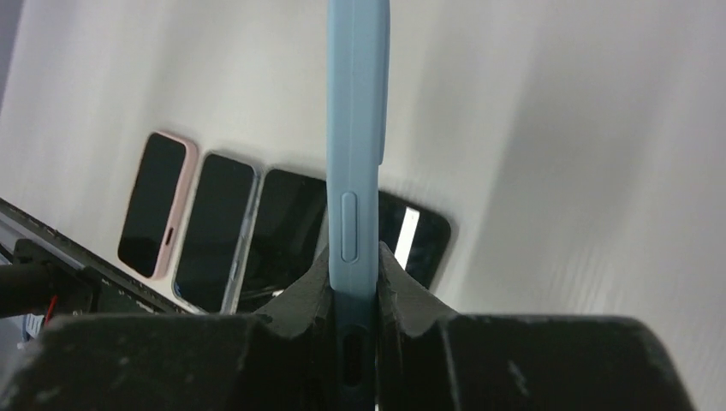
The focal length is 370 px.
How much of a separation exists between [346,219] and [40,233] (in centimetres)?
60.1

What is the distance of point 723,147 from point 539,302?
0.413 feet

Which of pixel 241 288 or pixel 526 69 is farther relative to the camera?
pixel 241 288

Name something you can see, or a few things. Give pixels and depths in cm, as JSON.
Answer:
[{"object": "phone", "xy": [355, 154], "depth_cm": 8.1}]

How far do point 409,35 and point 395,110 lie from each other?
58 mm

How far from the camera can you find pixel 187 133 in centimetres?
38.2

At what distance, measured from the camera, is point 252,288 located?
0.319 meters

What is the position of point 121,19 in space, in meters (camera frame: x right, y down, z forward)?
(-0.293, -0.230, 0.449)

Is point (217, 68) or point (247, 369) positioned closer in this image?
point (247, 369)

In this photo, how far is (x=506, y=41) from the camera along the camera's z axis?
0.810 feet

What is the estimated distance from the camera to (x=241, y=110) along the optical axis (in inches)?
13.78

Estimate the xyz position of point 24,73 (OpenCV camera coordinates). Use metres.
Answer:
(-0.506, -0.201, 0.552)

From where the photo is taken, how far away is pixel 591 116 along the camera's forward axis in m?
0.222

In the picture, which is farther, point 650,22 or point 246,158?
point 246,158

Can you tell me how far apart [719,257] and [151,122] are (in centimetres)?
49.0

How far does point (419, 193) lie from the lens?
0.267m

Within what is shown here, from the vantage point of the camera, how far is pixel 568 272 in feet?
0.727

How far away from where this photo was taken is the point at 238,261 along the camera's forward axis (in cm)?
32.8
